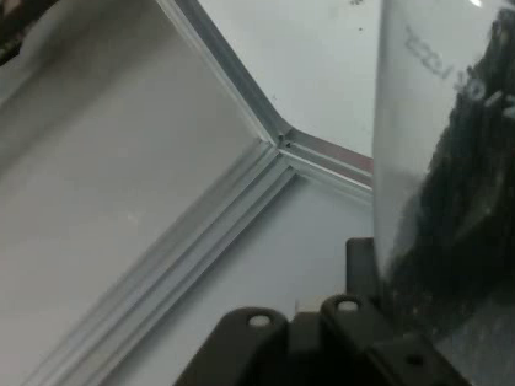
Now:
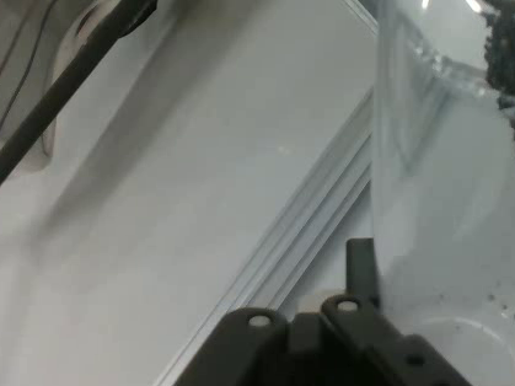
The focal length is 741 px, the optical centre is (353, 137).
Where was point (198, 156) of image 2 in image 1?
[34, 214]
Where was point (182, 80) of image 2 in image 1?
[32, 132]
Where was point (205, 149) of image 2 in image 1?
[44, 207]
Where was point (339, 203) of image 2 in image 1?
[179, 279]
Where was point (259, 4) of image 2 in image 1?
[130, 67]
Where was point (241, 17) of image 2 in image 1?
[108, 77]
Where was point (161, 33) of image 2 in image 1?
[18, 80]
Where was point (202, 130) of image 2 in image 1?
[44, 187]
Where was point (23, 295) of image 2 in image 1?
out of view
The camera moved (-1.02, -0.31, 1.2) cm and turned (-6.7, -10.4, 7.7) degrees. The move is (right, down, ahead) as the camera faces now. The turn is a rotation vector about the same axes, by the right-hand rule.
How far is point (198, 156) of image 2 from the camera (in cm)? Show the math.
Same point in image 1: (34, 214)
Lens distortion: small
Corrected for the turn = (34, 214) rotated by (6.7, 10.4, -7.7) degrees = (191, 156)
Parallax in x = 191 - 198 = -7 px, too small to triangulate
Depth by eye ~ 150.3 cm
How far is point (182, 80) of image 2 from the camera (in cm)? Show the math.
Same point in image 1: (32, 132)
Lens distortion: small
Corrected for the turn = (32, 132) rotated by (6.7, 10.4, -7.7) degrees = (177, 80)
Parallax in x = 177 - 182 = -5 px, too small to triangulate
Depth by eye ~ 175.3 cm
